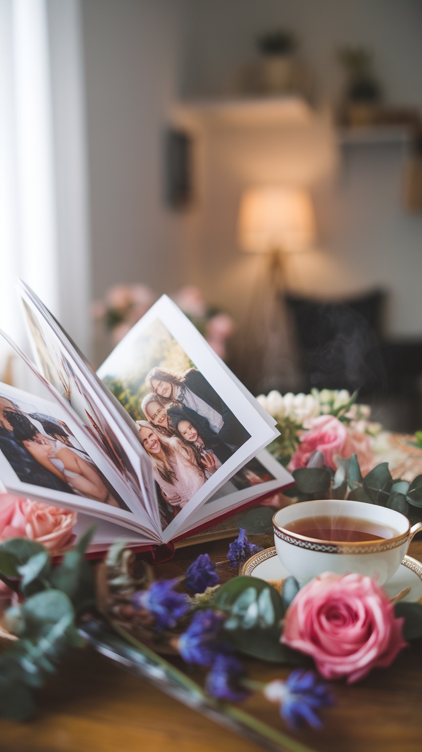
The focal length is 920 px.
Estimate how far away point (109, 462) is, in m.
1.460
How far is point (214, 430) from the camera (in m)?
1.491
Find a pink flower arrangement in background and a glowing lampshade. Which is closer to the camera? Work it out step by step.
Pink flower arrangement in background: at (143, 298), depth ≈ 263.4 cm
Glowing lampshade: at (275, 219), depth ≈ 371.3 cm
Depths: 263.4 < 371.3
Closer: pink flower arrangement in background
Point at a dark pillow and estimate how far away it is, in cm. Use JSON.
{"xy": [340, 341], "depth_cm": 373.9}
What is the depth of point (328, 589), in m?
1.363
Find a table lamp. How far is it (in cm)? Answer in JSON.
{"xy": [266, 309], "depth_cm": 395.6}
